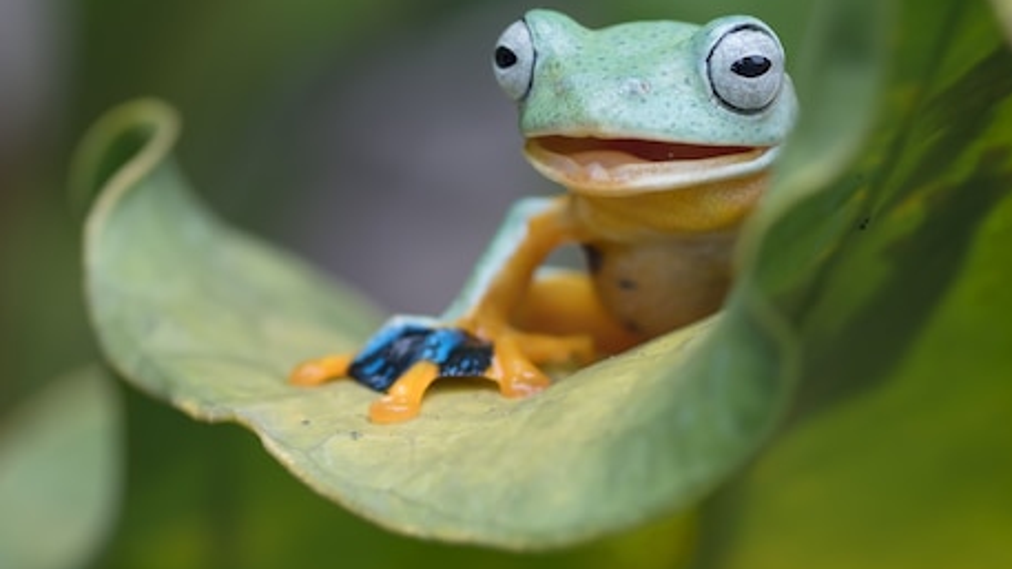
### The green tree frog — how wide is it in reality? Report lengths in inches.
1.0 inches

### Estimate how far from the lens the green tree frog is. Report lengths in inches.
9.4 inches

